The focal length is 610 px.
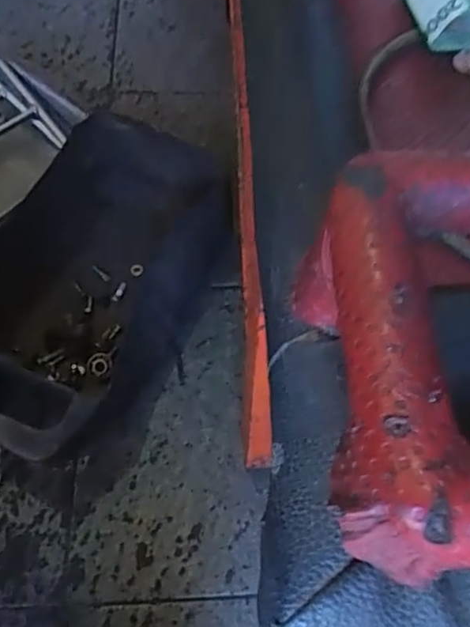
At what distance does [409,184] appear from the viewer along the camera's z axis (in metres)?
0.152

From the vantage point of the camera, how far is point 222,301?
62.9 cm

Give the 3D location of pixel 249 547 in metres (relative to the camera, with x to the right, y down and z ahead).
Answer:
(0.012, 0.196, 0.509)

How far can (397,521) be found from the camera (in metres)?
0.118

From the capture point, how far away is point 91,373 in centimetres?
58.0

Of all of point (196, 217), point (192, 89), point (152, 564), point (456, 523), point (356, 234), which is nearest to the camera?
point (456, 523)

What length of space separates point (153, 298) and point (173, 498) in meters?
0.174

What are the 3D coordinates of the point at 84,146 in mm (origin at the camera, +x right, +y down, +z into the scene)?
(-154, -170, 636)

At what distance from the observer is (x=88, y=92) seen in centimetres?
79.4

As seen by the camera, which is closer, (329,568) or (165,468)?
(329,568)

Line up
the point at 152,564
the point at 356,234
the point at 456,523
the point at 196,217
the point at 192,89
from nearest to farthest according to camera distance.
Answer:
1. the point at 456,523
2. the point at 356,234
3. the point at 152,564
4. the point at 196,217
5. the point at 192,89

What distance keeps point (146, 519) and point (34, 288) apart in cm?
26.4

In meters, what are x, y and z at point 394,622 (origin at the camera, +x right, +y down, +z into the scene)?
(0.039, 0.076, 0.147)

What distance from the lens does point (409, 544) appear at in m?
0.118

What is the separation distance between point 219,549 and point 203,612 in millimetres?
49

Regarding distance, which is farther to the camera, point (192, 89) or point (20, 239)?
point (192, 89)

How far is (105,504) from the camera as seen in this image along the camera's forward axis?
1.729ft

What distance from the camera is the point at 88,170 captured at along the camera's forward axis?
2.117ft

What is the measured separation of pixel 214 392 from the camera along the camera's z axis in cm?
57.8

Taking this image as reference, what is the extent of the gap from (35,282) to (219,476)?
10.87 inches

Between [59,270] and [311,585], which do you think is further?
[59,270]

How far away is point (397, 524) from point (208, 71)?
75.1cm

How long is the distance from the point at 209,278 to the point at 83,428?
217 mm
